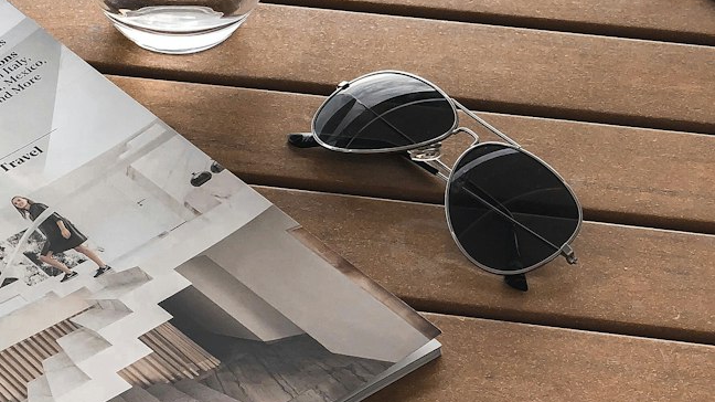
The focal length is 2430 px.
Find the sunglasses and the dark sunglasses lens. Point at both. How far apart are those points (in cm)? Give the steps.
Sunglasses: pixel (477, 182), depth ~ 100.3 cm
Dark sunglasses lens: pixel (384, 114), depth ~ 103.7 cm
Offset in the image plane ~ 4.4 cm
Depth offset = 103.7 - 100.3 = 3.4 cm
Total distance = sqrt(offset in the image plane**2 + depth offset**2) = sqrt(4.4**2 + 3.4**2) = 5.6 cm
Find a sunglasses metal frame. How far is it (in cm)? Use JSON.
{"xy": [441, 168], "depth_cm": 103.2}
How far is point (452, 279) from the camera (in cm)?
98.2
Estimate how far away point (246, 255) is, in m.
0.977
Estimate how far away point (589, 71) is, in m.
1.092
